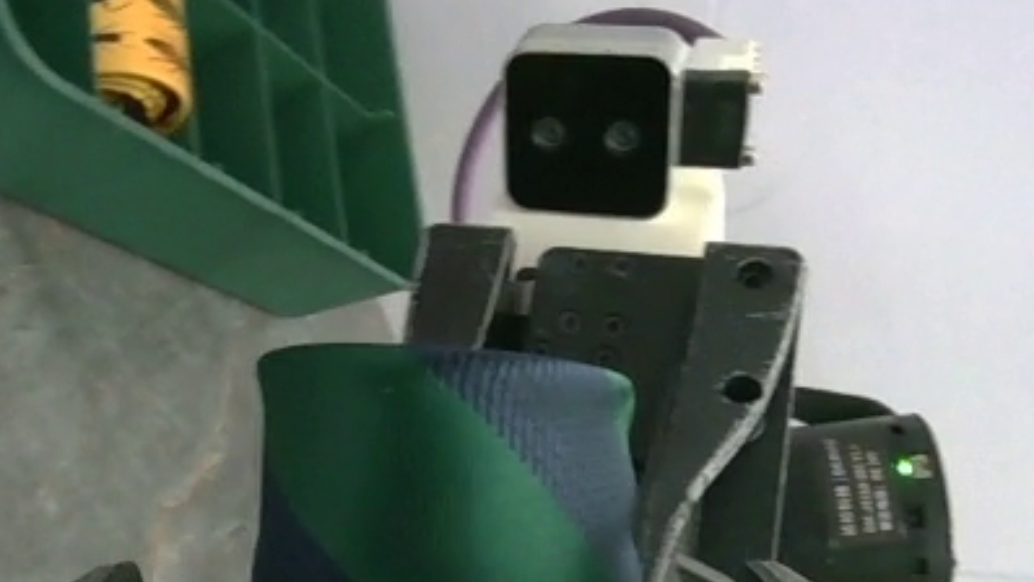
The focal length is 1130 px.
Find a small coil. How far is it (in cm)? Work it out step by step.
Pixel: (138, 29)
Opposite edges: (92, 27), (183, 20)
Span in the image = √((183 - 92)² + (27 - 20)²) = 91 px
Physical span ≈ 3.7 cm
Distance from the camera = focal length × physical span / span in the image = 1130 × 3.7 / 91 = 45.9 cm
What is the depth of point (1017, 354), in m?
0.688
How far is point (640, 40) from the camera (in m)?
0.265
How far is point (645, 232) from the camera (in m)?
0.279
